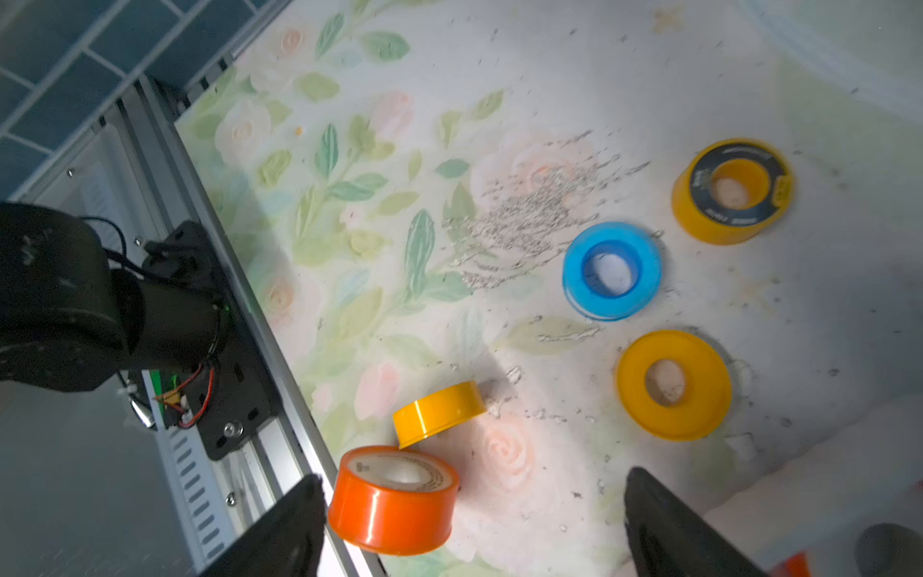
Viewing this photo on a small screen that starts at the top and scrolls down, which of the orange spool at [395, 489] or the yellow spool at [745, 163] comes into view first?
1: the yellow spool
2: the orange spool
1
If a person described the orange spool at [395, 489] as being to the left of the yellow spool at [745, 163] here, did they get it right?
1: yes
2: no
1
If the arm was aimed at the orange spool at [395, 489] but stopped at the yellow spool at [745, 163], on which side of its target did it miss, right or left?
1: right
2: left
1
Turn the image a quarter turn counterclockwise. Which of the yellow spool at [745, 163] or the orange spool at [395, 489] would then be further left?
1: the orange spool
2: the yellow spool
2
